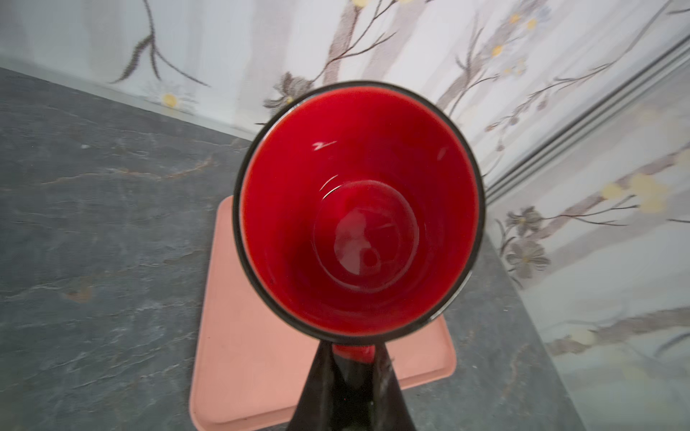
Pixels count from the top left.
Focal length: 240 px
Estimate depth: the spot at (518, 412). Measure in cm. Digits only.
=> 42.8
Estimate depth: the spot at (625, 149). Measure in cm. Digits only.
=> 56.5
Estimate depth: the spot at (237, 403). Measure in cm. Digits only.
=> 24.6
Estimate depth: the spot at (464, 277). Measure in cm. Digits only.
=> 7.3
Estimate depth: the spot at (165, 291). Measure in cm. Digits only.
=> 26.7
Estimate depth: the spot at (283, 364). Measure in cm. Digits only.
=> 28.5
